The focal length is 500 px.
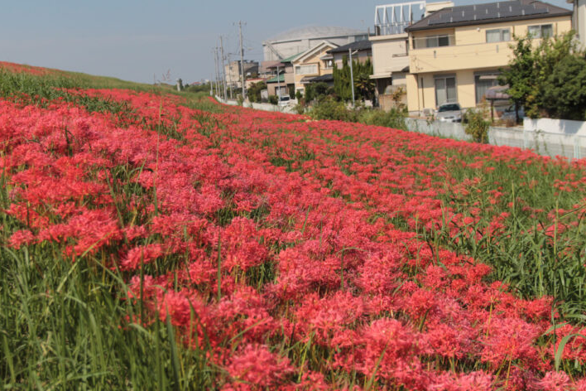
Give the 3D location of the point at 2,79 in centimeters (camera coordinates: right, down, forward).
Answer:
(-516, -207, 886)

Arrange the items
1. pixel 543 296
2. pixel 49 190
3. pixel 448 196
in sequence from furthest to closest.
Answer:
pixel 448 196 > pixel 543 296 > pixel 49 190

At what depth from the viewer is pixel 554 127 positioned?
2563cm

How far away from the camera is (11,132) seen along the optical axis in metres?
3.81

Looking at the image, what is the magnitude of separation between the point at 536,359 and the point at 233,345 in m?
1.83

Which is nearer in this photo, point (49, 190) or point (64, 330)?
point (64, 330)

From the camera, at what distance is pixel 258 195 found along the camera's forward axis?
4.39 metres

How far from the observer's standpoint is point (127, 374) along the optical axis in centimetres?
195

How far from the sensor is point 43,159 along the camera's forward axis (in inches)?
127

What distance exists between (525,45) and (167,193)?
30.2 metres

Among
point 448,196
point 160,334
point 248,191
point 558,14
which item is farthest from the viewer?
point 558,14

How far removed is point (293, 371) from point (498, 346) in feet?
3.86

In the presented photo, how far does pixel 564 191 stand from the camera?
28.9 feet

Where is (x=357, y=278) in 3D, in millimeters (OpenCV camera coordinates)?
(392, 508, 3071)

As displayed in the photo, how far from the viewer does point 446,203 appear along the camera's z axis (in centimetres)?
689

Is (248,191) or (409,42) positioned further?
(409,42)

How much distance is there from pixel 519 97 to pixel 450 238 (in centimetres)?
2631

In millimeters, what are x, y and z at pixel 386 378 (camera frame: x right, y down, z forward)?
(374, 732, 2020)

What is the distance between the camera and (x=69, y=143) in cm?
392

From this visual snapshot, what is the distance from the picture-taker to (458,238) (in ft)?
15.3

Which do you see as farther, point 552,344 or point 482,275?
point 482,275

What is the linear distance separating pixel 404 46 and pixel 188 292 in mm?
50017

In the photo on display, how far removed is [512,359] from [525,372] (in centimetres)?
13
